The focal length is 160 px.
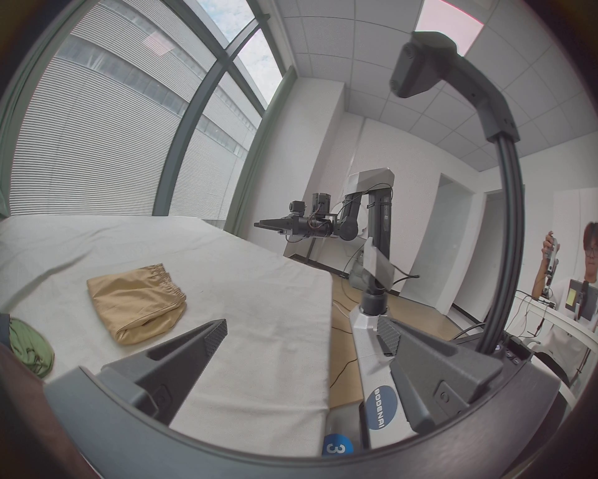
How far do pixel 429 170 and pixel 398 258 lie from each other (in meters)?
1.675

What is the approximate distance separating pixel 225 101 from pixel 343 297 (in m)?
2.619

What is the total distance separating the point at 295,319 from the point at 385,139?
313.8cm

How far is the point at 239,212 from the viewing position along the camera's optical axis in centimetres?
205.0

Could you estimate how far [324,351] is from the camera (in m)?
0.426

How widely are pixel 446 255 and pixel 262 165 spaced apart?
3601 millimetres

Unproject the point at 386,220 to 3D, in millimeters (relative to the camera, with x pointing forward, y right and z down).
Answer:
(402, 236, -54)

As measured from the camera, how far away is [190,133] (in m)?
1.055

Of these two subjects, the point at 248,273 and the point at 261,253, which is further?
the point at 261,253

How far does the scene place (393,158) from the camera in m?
2.356

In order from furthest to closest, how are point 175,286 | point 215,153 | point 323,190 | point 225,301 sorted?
point 323,190
point 215,153
point 225,301
point 175,286

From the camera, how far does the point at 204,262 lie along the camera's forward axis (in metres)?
0.691

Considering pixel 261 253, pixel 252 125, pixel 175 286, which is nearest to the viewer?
pixel 175 286

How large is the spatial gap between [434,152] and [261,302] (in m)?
3.536

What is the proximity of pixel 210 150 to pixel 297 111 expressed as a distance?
136.3 centimetres

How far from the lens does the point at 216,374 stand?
9.83 inches

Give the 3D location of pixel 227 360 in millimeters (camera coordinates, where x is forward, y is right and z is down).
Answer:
(297, -163, 273)

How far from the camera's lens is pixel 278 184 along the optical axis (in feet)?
6.745

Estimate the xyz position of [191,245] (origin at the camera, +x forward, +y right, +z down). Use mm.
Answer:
(804, -599, 33)

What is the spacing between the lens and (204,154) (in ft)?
4.472

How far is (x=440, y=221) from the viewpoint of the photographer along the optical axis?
2427 mm

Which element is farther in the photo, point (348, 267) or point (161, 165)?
point (348, 267)

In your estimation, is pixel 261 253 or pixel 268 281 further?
pixel 261 253
